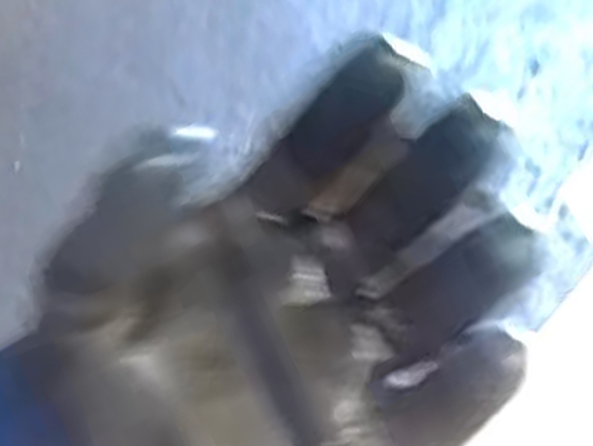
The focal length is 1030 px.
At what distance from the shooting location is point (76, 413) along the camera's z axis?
11.76 inches

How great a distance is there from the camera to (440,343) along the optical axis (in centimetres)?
27.1

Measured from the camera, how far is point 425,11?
1804mm

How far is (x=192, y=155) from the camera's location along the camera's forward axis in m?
0.27

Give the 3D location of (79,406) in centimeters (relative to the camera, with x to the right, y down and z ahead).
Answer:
(-6.4, 5.4, 29.7)

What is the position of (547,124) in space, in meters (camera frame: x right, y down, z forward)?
(0.364, -0.145, 1.602)

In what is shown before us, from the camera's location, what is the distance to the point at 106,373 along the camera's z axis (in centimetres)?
29.3

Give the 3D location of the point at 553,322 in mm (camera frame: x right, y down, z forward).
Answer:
(309, 123, 1318)

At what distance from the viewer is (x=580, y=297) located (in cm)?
136.7

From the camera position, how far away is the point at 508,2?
72.70 inches

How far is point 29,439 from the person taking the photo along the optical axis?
0.30m

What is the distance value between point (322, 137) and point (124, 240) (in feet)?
0.20

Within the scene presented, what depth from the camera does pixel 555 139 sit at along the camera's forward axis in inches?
61.49
